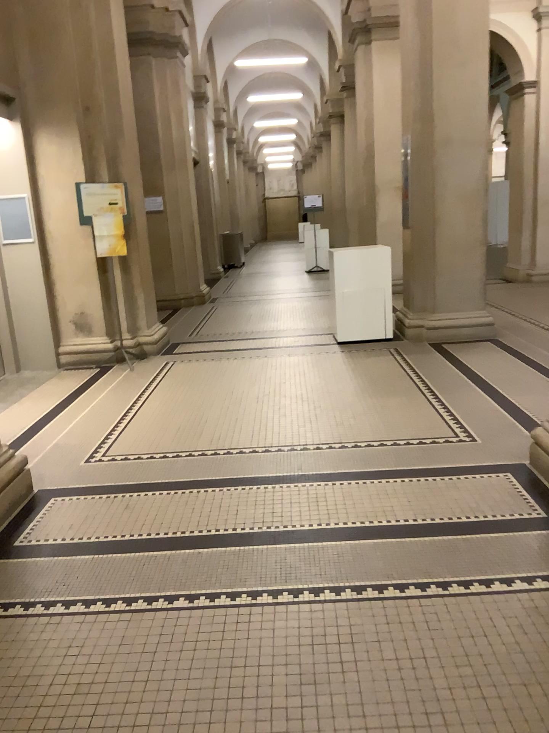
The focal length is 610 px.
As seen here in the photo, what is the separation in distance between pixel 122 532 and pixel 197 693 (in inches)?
43.2

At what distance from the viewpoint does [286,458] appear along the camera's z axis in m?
3.62

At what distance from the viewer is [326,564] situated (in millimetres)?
2467

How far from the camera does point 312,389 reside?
4.90 meters

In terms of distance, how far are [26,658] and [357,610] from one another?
1149mm

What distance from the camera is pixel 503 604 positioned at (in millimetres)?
2158

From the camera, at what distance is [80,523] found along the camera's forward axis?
116 inches

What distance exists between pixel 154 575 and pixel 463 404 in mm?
2676

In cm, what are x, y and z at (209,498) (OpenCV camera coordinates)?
(-34, 69, 315)

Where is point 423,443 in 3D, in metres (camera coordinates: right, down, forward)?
(0.89, 0.48, 3.70)

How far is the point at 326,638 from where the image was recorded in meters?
2.06

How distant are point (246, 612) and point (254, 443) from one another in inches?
67.6

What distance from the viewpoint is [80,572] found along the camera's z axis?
2.52 meters

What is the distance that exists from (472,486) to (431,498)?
24 centimetres

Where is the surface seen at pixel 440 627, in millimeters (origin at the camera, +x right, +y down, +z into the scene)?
(560, 891, 2082)

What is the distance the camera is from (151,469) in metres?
3.57

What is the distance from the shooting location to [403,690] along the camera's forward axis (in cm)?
182
